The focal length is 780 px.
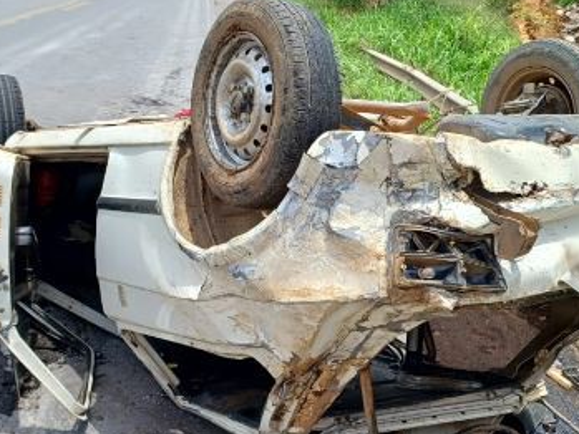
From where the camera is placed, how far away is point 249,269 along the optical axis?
2.33 metres

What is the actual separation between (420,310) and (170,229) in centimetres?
108

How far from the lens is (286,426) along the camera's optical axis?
8.44 ft

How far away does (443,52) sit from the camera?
11.4 meters

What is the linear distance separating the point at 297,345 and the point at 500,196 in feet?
2.40

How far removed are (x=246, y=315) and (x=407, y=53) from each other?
9.86m

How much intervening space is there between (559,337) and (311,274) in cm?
102

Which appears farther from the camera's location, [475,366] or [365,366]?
[475,366]

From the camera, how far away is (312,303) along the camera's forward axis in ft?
7.05

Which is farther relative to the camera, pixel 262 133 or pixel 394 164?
pixel 262 133

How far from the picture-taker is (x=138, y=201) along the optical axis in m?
3.02

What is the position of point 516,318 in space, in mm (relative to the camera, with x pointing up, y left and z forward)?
(-414, -921, 3056)

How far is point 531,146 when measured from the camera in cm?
220

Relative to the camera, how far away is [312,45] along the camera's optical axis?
8.33ft

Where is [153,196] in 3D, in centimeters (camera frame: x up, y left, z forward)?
(8, 49, 296)

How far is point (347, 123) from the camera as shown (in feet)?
11.1

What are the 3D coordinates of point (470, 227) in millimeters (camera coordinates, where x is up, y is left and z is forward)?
(-29, -485, 2042)

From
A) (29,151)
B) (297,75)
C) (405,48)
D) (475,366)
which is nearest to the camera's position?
(297,75)

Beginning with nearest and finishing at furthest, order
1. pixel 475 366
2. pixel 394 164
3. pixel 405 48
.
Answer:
pixel 394 164 → pixel 475 366 → pixel 405 48

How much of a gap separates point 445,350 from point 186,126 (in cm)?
138

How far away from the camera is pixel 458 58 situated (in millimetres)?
11022

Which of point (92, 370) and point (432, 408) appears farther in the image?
point (92, 370)

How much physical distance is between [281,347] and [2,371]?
1.69m
